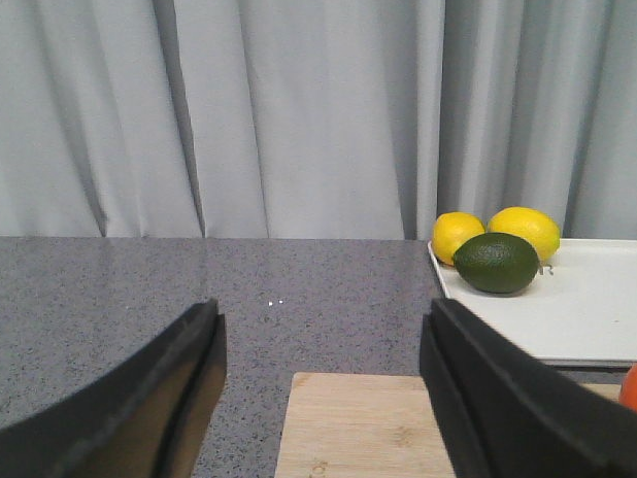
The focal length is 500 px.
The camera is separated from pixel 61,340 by 48 centimeters.
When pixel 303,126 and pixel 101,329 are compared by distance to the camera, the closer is pixel 101,329.
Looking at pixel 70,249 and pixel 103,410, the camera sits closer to pixel 103,410.
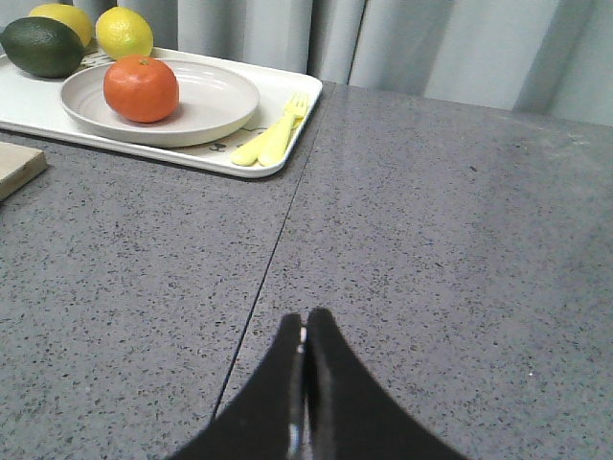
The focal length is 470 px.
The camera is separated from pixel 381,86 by 67 centimeters.
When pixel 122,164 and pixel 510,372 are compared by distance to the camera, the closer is pixel 510,372.
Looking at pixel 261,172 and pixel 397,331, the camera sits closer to pixel 397,331.
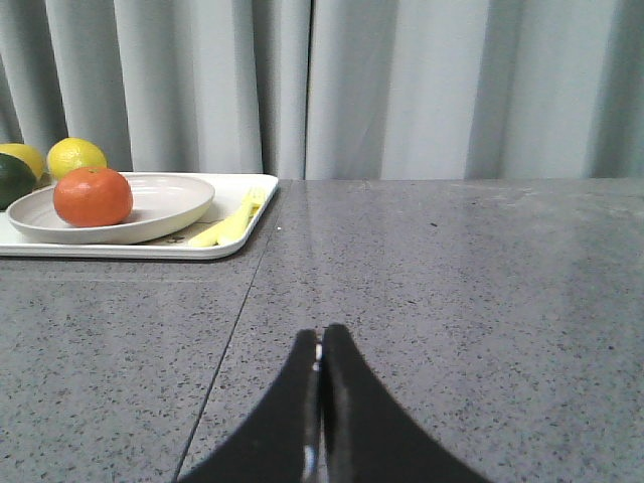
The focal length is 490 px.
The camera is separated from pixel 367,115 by 71 centimeters.
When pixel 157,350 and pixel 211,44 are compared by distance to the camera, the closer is pixel 157,350.
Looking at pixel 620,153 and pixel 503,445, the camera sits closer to pixel 503,445.
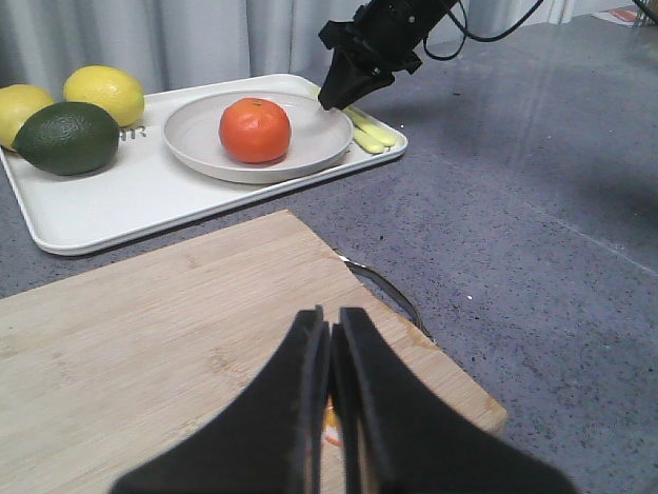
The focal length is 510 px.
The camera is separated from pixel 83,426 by 28 centimeters.
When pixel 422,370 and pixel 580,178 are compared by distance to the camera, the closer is pixel 422,370.
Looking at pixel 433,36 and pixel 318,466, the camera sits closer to pixel 318,466.
